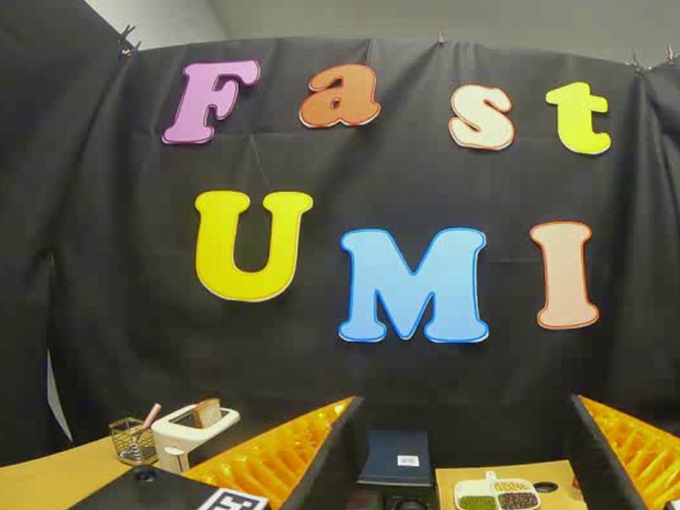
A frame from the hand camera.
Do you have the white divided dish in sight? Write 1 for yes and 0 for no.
1
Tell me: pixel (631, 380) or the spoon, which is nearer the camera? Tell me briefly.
There isn't a spoon in this view.
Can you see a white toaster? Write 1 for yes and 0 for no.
1
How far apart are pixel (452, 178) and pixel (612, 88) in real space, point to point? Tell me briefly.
~65.3cm
